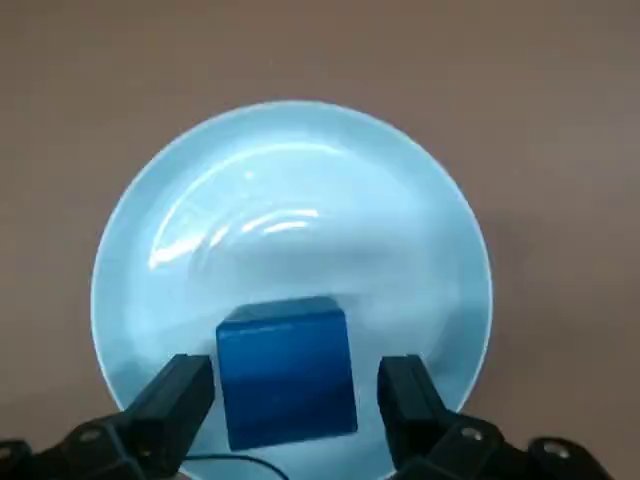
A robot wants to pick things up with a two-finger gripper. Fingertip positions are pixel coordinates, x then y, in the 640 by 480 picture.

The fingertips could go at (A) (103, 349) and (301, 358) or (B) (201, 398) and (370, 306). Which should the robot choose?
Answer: B

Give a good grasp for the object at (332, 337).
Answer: [[209, 370], [366, 347]]

